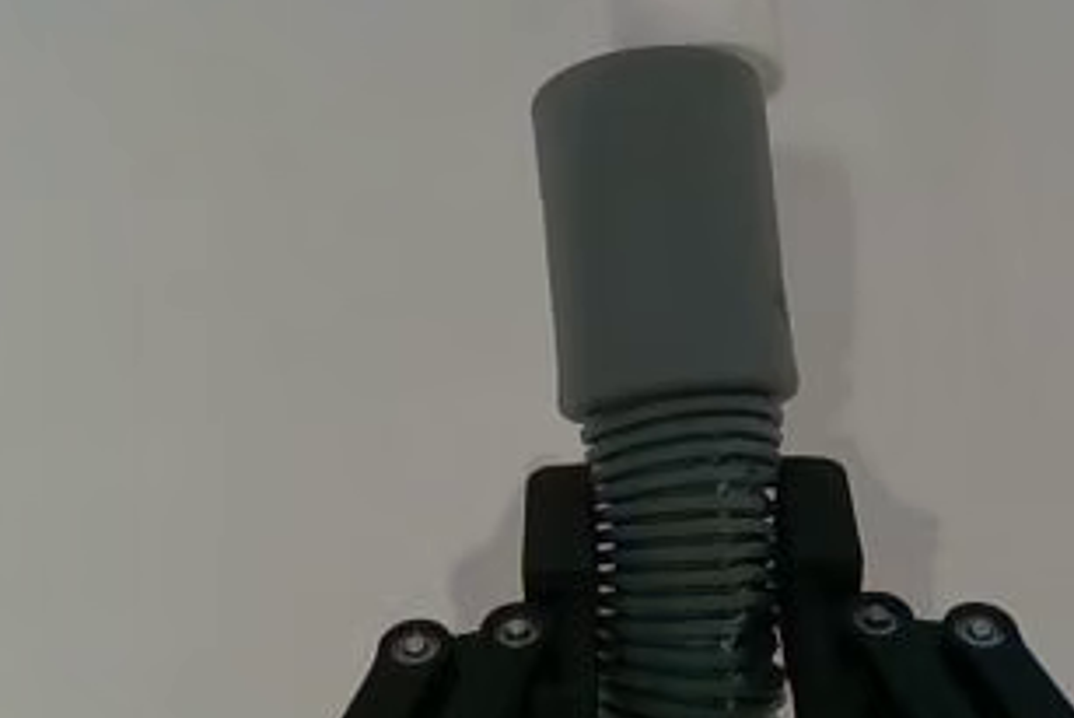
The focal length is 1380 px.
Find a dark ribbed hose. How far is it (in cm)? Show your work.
Position in the image: (680, 464)
Edge pixels: (603, 597), (771, 597)
Span in pixels = 771 - 603 = 168 px
Real span: about 2.0 cm
Depth = focal length * real span / span in pixels = 1380 * 2.0 / 168 = 16.4 cm
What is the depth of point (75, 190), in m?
0.23
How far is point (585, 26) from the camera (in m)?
0.26
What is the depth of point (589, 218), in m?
0.16
